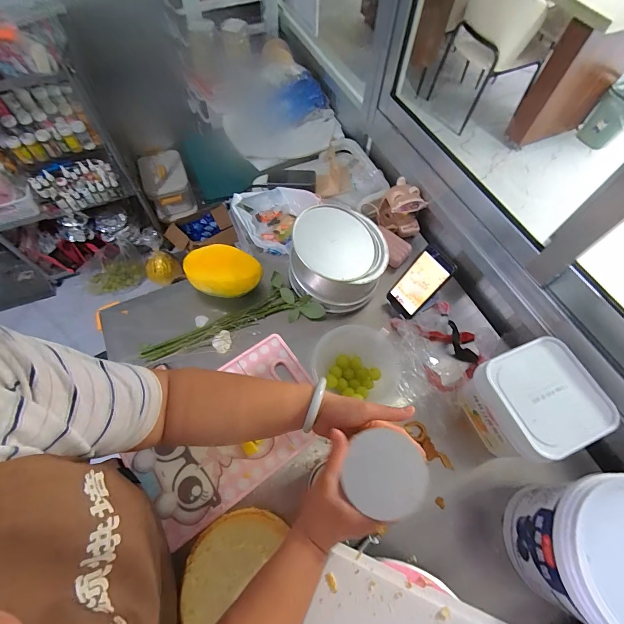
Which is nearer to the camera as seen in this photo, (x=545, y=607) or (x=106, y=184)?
(x=545, y=607)

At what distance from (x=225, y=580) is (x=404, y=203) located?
0.78 m

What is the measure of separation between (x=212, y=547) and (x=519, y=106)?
2650 mm

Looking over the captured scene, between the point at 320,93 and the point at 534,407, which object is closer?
the point at 534,407

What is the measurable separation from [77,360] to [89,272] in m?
1.49

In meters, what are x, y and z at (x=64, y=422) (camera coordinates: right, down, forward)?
(-0.206, 0.092, 0.276)

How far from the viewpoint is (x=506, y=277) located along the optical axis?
725mm

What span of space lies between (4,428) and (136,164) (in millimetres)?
1560

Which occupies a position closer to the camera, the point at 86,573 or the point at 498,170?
the point at 86,573

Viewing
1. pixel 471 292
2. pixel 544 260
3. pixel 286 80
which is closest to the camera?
pixel 544 260

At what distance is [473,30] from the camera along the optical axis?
6.083ft

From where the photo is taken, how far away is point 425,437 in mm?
627

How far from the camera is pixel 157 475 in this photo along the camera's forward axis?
585 mm

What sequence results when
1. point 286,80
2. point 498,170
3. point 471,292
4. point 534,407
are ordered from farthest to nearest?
point 498,170 > point 286,80 > point 471,292 > point 534,407

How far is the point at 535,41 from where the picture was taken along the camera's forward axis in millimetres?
1838

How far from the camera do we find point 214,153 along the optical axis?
1.49 meters

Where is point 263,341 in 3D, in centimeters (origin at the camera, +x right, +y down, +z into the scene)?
(-10.2, 6.2, 69.6)

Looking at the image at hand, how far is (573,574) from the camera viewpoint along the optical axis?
410mm

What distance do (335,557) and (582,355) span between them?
1.860ft

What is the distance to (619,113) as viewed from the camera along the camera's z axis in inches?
78.08

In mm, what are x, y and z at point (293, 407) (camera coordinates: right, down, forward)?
(-24, 124, 432)

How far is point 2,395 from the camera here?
230 mm

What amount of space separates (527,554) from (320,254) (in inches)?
23.59
